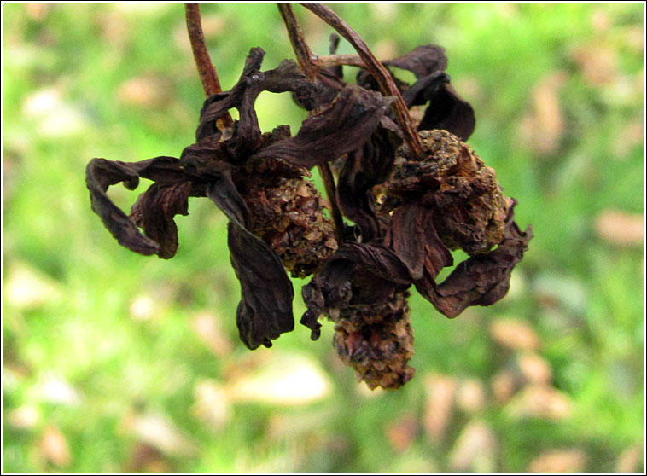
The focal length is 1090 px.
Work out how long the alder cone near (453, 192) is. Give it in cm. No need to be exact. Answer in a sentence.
I'd guess 2 centimetres.
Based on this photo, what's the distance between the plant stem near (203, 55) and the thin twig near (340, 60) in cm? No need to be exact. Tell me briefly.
Approximately 2 centimetres.
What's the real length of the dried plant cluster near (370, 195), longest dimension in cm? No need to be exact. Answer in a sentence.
My estimate is 6 centimetres.
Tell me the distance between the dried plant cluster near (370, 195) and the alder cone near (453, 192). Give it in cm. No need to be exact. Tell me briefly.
Approximately 1 centimetre.
